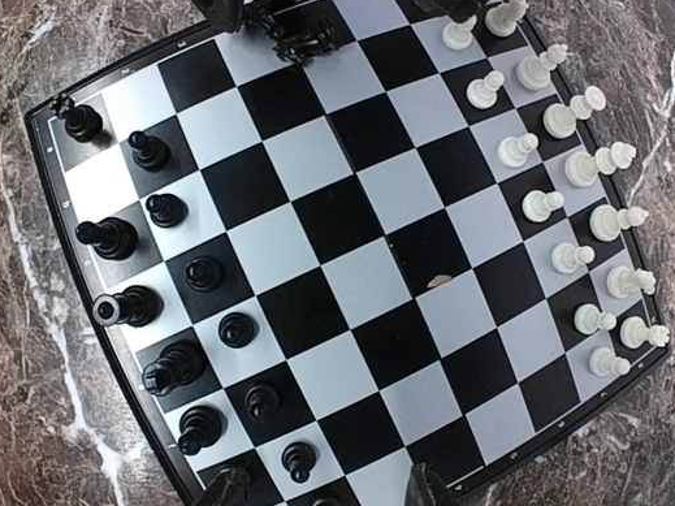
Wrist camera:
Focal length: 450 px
[request] Estimate depth: the board at <350, 233>. In meters, please.
[reply] Along the camera's viewing axis, the board at <350, 233> is 0.200 m out.
[request] What depth would a depth sensor at the camera report for the point at <195, 215>? In meters, please.
[reply] The estimated depth of the point at <195, 215> from the camera is 0.194 m.
[request] Find the depth of the point at <60, 420>. In meters, please.
[reply] The point at <60, 420> has a depth from the camera of 0.194 m.
[request] Is the point at <191, 159> less than 0.095 m from the camera?
[reply] No
[request] Estimate how far the point at <116, 90> lies from the board at <350, 233> in the physical scene. In meters, please.
[reply] The board at <350, 233> and the point at <116, 90> are 0.137 m apart.
